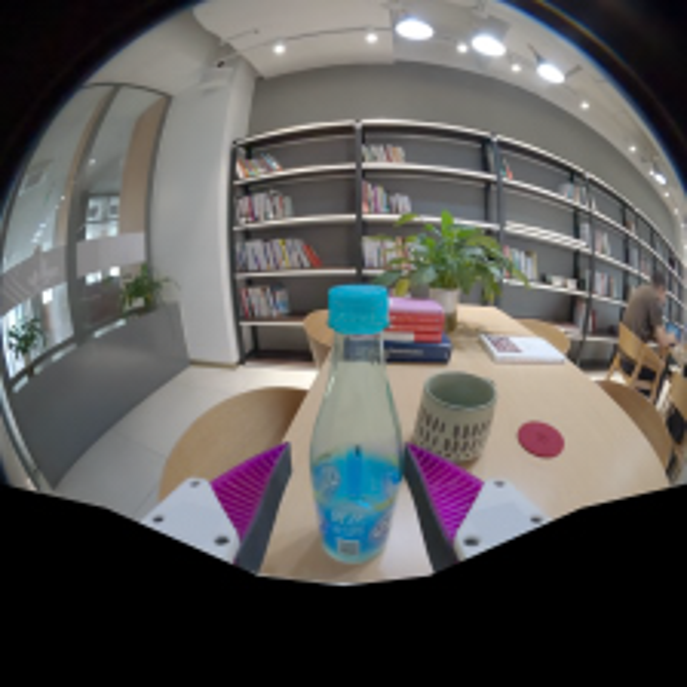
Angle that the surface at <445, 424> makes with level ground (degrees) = 87
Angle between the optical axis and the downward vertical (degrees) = 70
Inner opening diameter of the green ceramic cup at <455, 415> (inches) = 4
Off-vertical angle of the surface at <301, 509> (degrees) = 90
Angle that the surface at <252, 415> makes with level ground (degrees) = 71
